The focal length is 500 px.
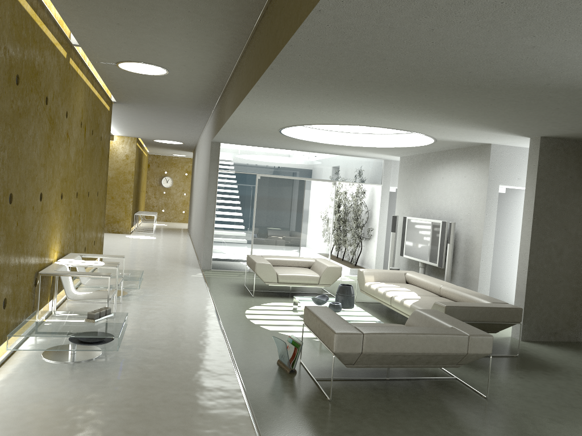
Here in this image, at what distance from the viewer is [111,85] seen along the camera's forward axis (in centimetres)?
847

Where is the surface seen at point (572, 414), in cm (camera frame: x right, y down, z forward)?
(238, 167, 426)

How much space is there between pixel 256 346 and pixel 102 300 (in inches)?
111

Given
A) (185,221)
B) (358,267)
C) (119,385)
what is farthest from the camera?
(185,221)

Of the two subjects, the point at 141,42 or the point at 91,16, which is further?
the point at 141,42

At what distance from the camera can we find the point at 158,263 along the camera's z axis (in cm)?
1106

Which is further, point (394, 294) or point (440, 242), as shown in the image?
point (440, 242)

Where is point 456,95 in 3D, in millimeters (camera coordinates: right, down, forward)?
(1523, -1126, 4632)

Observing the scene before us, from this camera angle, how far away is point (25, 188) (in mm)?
4685

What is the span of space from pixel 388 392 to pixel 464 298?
2.59 metres

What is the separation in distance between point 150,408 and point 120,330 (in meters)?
1.11

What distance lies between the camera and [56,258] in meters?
6.17

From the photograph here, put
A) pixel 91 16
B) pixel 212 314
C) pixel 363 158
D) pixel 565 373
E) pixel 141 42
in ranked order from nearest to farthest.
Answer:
pixel 91 16 < pixel 565 373 < pixel 141 42 < pixel 212 314 < pixel 363 158

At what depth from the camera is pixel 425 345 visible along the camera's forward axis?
4.29m

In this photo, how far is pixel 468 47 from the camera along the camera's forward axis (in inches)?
129

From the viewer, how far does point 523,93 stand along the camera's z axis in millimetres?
4371

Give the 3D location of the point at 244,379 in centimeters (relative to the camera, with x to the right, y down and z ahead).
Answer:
(-42, 144, 448)

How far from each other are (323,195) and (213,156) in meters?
2.51

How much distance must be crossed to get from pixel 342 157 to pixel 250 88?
631 cm

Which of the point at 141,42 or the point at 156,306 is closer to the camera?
the point at 141,42

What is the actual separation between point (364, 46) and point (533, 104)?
7.31 ft

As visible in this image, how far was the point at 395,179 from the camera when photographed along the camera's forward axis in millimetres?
11556

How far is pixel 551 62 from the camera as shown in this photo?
343 centimetres
